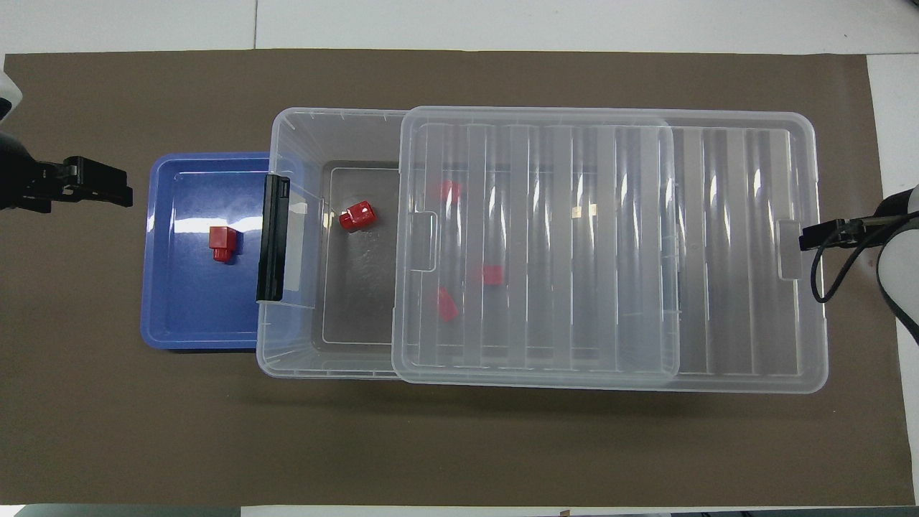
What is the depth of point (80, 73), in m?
0.911
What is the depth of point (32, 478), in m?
0.811
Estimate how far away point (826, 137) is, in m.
0.881
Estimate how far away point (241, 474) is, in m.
0.810
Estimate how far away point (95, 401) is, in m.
0.829
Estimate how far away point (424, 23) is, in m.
0.911
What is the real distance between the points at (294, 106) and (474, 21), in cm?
36.6
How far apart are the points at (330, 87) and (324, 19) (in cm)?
13.8
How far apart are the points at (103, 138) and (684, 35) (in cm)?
107.3
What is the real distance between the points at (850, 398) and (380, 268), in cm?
82.8
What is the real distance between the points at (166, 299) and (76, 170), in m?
0.456
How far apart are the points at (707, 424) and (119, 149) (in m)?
1.129
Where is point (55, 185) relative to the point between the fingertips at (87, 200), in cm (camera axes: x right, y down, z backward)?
4.1, -0.3, 9.4
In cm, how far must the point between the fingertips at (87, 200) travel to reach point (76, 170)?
11.9
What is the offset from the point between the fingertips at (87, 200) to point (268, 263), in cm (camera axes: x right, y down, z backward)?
14.4, 7.0, -14.2
